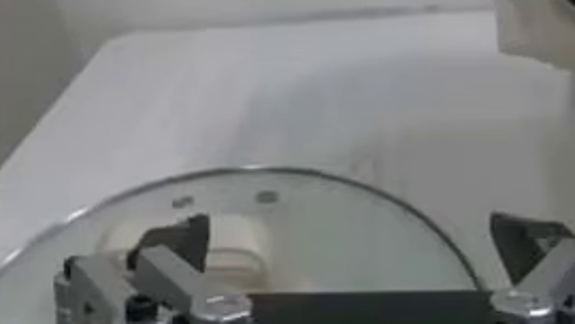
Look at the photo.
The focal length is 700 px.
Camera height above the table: 27.3cm.
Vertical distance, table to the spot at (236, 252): 6.0cm.
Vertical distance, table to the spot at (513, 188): 0.0cm.
